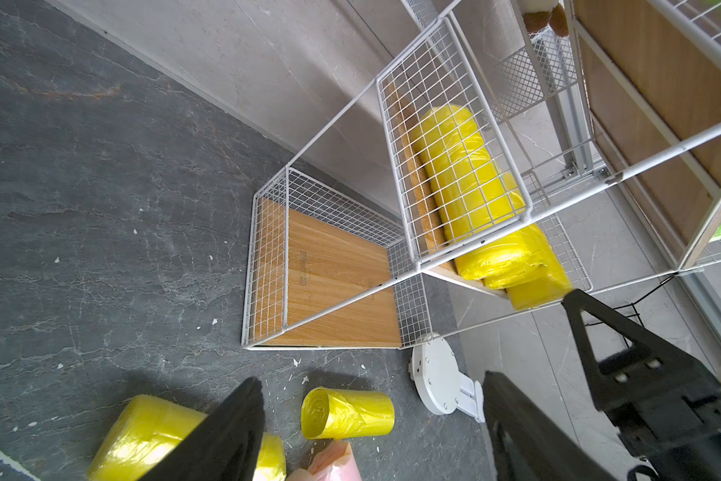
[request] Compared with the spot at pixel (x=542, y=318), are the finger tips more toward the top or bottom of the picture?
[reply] bottom
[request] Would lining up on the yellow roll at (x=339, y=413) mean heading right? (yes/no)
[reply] no
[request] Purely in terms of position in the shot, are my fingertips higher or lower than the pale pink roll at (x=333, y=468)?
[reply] higher
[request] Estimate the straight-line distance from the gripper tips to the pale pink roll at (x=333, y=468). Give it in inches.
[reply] 11.1in
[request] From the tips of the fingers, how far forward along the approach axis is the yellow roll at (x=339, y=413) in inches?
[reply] 5.4in
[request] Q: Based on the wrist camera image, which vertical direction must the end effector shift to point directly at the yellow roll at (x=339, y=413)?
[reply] down
